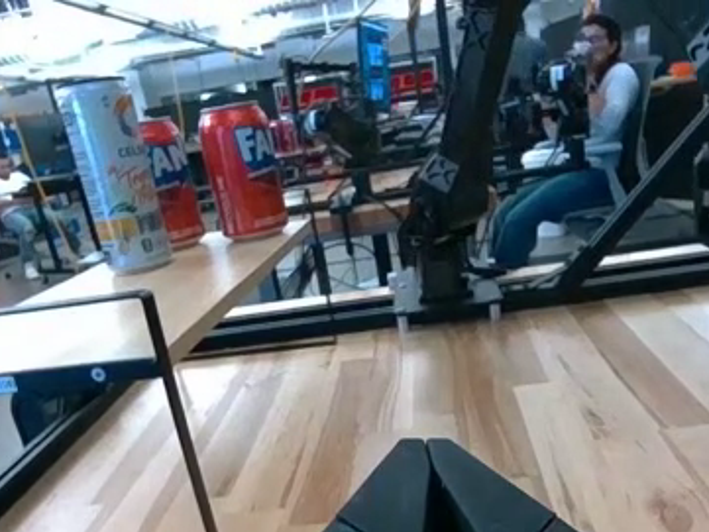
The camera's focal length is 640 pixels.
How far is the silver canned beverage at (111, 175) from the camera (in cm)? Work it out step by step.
Physical size ≈ 5.3 cm
Opposite edges: (83, 184), (147, 164)
Size in the image = √((147 - 83)² + (184 - 164)²) = 67 px
Depth = focal length · physical size / size in the image = 640 · 5.3 / 67 = 50.6 cm
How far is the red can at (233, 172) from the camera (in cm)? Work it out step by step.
Physical size ≈ 6.4 cm
Opposite edges: (210, 178), (277, 163)
Size in the image = √((277 - 210)² + (178 - 163)²) = 69 px
Depth = focal length · physical size / size in the image = 640 · 6.4 / 69 = 59.4 cm
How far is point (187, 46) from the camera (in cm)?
380.0
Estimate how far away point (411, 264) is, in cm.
82.8
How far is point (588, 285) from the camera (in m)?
0.742
